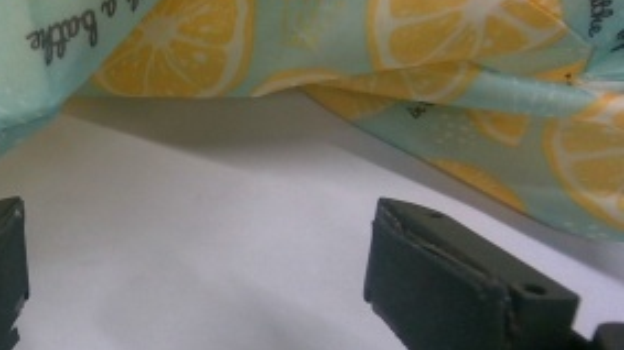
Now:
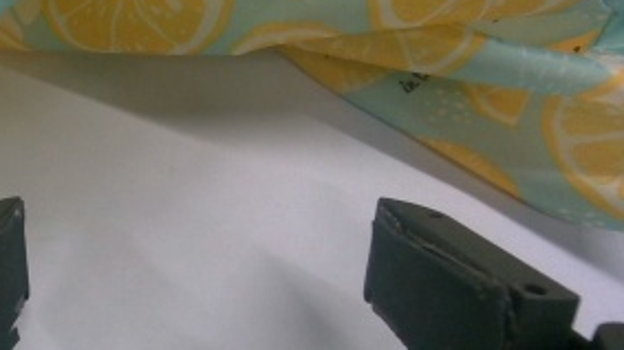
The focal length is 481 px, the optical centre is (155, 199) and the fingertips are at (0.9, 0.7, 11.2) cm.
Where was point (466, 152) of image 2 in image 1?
[472, 171]
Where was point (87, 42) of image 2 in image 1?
[122, 89]
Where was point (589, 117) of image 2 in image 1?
[585, 136]
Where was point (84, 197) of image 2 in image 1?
[125, 223]
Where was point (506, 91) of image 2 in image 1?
[505, 115]
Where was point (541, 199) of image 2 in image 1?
[546, 213]
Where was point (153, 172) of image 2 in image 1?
[184, 198]
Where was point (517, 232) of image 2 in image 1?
[525, 243]
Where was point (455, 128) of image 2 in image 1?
[460, 150]
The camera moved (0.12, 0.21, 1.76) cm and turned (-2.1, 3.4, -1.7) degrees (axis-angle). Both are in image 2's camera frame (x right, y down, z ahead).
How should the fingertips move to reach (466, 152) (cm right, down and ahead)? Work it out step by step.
Same point in image 1: (472, 171)
Lens distortion: small
With the camera's turn undone = (472, 171) rotated by (2.1, -3.4, 1.7) degrees = (434, 163)
Parallax in x = 434 - 466 = -32 px
Pixels from centre = 434 - 155 = 279 px
Depth = (focal length * move right - pixels from centre * move ahead) / parallax = (481 * 0.12 - 279 * 1.76) / (-32) = (57.72 - 491.04) / (-32) = -433.32 / (-32) = 13.5 cm
Right of the camera = (x - centre x) * depth / focal length = (466 - 155) * 13.5 / 481 = 8.7 cm
Down from the camera = (y - centre y) * depth / focal length = (152 - 199) * 13.5 / 481 = -1.3 cm
From the fingertips = (right, down, depth) - fingertips = (8.7, -1.3, 13.5) - (0.9, 0.7, 11.2) = (7.8, -2.0, 2.3) cm
Between the fingers? no
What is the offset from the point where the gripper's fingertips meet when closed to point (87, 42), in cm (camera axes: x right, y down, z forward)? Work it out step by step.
Same point in image 1: (122, 89)
Lens distortion: small
With the camera's turn undone = (122, 89) rotated by (2.1, -3.4, 1.7) degrees = (96, 68)
Parallax in y = 68 - 42 = 26 px
Pixels from centre = 68 - 199 = -131 px
Depth = (focal length * move down - pixels from centre * move ahead) / parallax = (481 * 0.21 - (-131) * 1.76) / 26 = (101.01 - (-230.56)) / 26 = 331.57 / 26 = 12.8 cm
Right of the camera = (x - centre x) * depth / focal length = (87 - 155) * 12.8 / 481 = -1.8 cm
Down from the camera = (y - centre y) * depth / focal length = (42 - 199) * 12.8 / 481 = -4.2 cm
From the fingertips = (right, down, depth) - fingertips = (-1.8, -4.2, 12.8) - (0.9, 0.7, 11.2) = (-2.7, -4.9, 1.6) cm
Between the fingers? no
